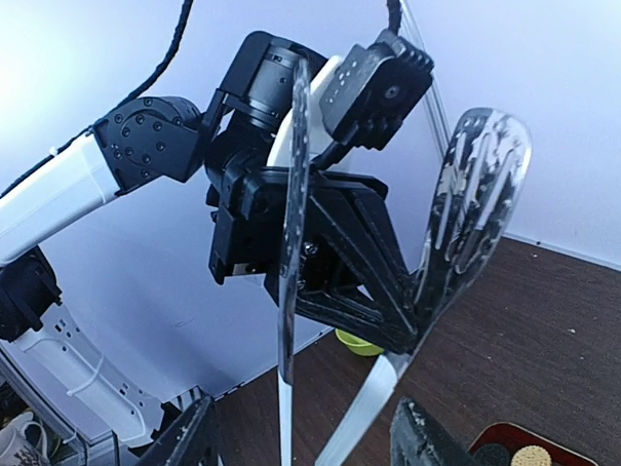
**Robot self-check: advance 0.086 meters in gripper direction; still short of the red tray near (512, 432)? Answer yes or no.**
yes

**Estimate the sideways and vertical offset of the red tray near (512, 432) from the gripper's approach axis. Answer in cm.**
right by 25.2, down by 25.8

